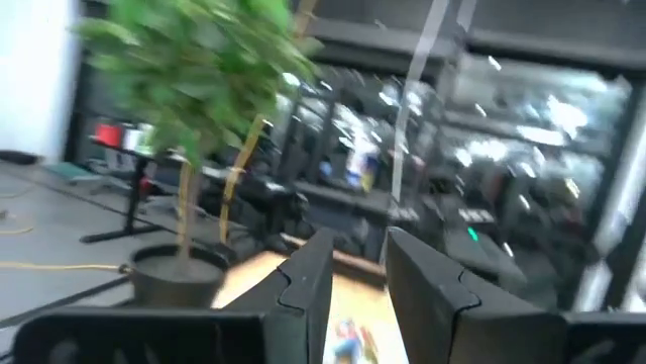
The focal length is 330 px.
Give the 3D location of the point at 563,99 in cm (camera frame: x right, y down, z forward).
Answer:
(194.3, -70.0, 263.9)

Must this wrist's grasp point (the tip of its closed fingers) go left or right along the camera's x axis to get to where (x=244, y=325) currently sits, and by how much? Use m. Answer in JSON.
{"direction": "left", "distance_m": 0.019}

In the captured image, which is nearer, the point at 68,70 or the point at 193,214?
the point at 193,214

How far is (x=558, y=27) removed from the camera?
253.3cm

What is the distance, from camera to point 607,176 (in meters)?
2.576

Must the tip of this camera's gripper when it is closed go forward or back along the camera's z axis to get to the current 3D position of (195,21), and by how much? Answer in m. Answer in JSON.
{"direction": "forward", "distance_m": 0.176}

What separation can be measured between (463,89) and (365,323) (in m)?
2.779

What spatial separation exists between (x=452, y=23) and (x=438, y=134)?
957 mm

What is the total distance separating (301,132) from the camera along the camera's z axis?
10.770 feet

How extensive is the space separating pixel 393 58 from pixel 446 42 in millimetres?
469

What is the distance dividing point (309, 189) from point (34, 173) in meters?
5.564

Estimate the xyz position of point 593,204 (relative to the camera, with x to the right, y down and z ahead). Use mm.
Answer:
(2163, 156, 2615)

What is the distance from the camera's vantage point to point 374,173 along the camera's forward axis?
5.086 ft

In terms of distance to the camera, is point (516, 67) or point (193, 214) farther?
point (516, 67)

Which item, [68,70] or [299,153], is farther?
[68,70]

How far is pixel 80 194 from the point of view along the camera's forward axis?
4397mm

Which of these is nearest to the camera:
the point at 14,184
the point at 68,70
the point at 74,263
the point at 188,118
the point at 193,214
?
the point at 188,118

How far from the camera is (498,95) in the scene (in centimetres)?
280.6

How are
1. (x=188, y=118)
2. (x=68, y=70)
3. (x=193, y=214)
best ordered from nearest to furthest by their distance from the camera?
(x=188, y=118)
(x=193, y=214)
(x=68, y=70)

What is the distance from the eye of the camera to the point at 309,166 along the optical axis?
327.3 cm

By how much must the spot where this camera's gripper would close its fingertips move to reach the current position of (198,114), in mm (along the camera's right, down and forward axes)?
(-138, -90, 217)

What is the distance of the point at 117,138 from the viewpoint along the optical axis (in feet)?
9.216

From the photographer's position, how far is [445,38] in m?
2.836

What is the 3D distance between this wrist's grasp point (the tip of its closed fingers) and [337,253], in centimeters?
86.1

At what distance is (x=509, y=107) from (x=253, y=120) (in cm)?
299.0

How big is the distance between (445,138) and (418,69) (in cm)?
66.1

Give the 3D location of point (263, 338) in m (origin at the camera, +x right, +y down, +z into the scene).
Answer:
(-0.007, 0.016, 0.035)
